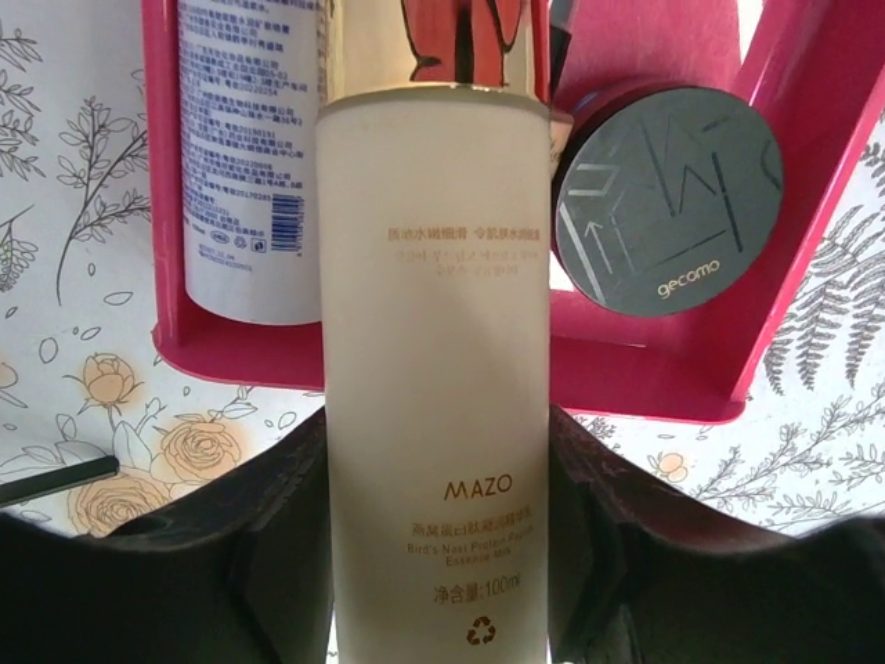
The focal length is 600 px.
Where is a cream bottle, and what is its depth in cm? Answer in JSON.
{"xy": [432, 125], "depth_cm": 9.0}
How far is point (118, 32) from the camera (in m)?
0.156
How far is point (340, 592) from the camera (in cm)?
11.2
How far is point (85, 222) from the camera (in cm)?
17.5
